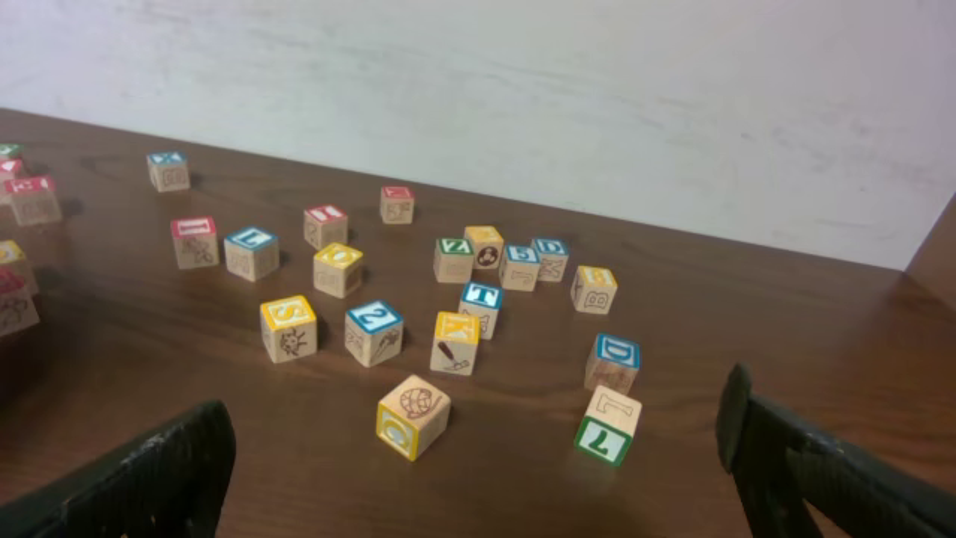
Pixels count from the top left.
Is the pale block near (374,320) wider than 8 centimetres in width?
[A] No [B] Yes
A

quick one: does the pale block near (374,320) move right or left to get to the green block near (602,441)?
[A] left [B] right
B

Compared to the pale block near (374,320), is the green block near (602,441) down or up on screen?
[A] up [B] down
B

